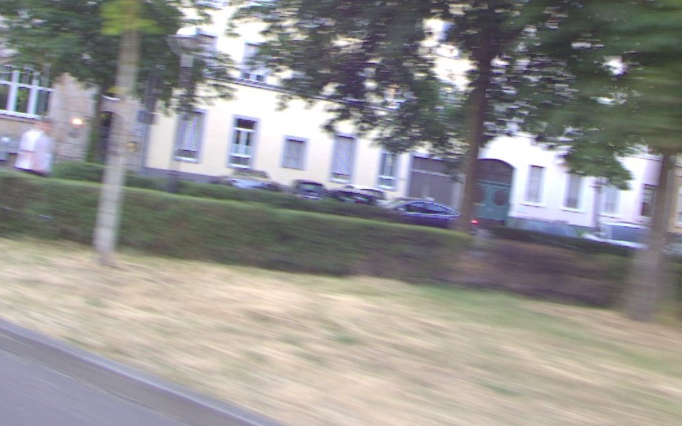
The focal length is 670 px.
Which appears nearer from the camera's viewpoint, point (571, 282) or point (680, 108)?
point (680, 108)

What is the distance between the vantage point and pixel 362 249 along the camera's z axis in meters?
8.95

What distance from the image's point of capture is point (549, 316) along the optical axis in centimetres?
743

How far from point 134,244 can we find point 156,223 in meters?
0.42

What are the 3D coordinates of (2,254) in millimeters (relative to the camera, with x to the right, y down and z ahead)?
(-3509, 405, 7243)

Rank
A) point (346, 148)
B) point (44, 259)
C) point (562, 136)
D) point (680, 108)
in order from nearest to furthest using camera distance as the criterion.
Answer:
point (680, 108) → point (44, 259) → point (562, 136) → point (346, 148)

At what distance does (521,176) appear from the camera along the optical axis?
35597 millimetres

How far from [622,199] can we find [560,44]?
3264 cm

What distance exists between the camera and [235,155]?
31858 mm

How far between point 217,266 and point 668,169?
18.2 feet

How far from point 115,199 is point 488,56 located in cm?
725

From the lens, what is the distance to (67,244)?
8.59 m

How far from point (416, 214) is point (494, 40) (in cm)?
1050

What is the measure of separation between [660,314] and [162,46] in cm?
1398

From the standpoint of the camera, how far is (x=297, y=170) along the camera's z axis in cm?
3243

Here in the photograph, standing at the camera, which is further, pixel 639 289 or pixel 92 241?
pixel 92 241

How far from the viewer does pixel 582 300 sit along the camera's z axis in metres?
9.03

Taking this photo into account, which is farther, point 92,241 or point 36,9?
point 36,9

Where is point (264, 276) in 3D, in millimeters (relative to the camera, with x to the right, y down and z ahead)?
(-894, 716, 8026)

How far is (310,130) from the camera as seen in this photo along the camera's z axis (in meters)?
32.4

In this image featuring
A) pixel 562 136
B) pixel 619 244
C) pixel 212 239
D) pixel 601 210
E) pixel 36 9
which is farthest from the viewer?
pixel 601 210

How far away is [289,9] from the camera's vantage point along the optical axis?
12.6 meters

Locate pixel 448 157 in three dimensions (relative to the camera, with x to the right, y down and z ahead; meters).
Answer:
(4.81, -2.38, 29.37)
